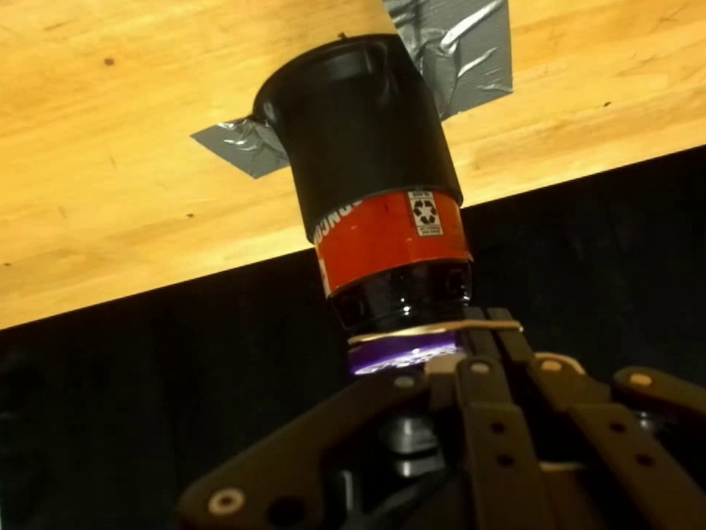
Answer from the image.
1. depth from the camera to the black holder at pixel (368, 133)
9.5 in.
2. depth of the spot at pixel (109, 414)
34.7 in.
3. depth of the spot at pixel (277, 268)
34.9 in.
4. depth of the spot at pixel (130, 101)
9.6 in.
